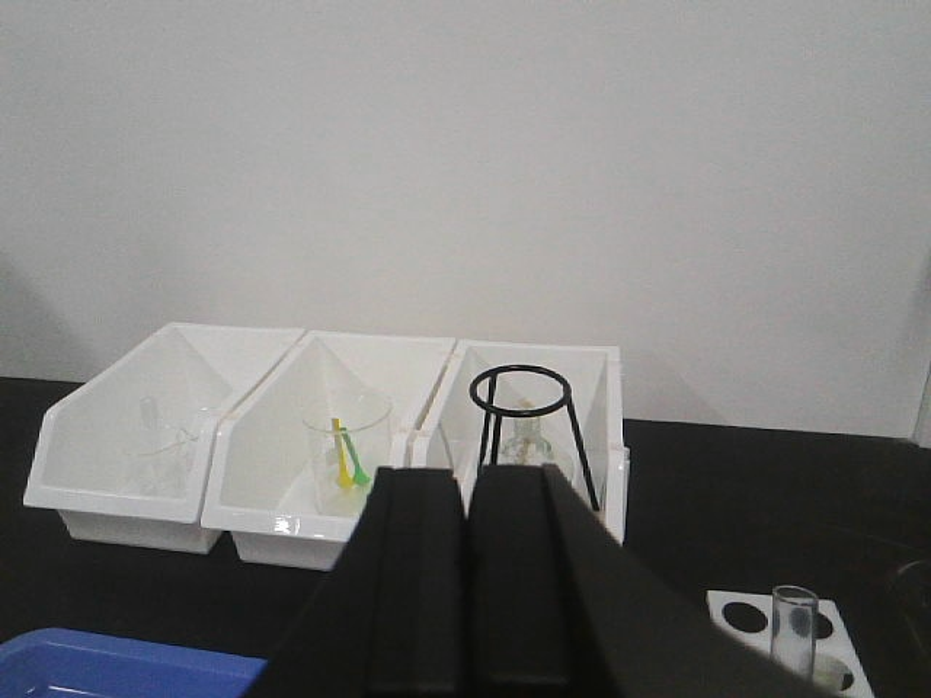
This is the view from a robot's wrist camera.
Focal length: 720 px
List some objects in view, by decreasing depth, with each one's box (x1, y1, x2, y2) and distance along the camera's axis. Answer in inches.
1. white plastic bin: [25, 323, 304, 553]; 26.1 in
2. white plastic bin: [202, 332, 454, 569]; 24.1 in
3. white plastic bin: [412, 340, 628, 542]; 24.0 in
4. clear glass bottle: [498, 417, 575, 483]; 23.4 in
5. clear beaker: [303, 390, 391, 516]; 22.9 in
6. black ring stand: [470, 364, 599, 512]; 21.5 in
7. blue plastic tray: [0, 628, 265, 698]; 18.9 in
8. clear beaker: [771, 585, 818, 681]; 14.3 in

